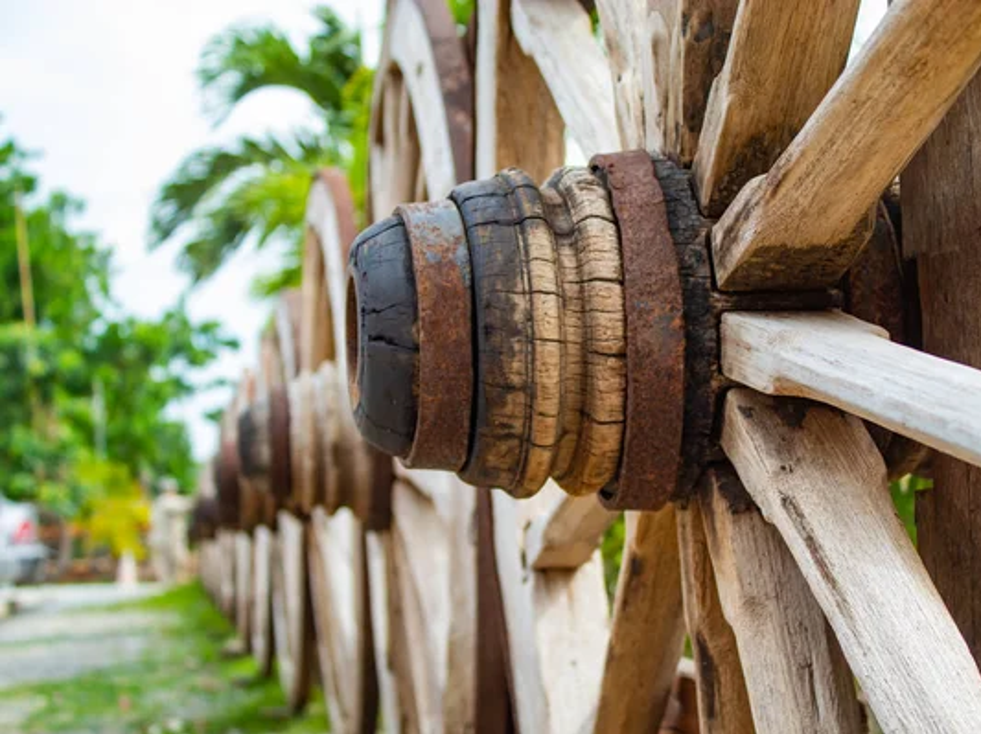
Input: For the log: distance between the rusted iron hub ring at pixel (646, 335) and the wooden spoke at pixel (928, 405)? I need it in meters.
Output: 0.214 m
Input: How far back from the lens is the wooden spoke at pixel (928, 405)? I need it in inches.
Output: 41.0 in
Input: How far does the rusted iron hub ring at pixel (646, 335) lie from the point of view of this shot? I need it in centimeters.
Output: 118.7 cm
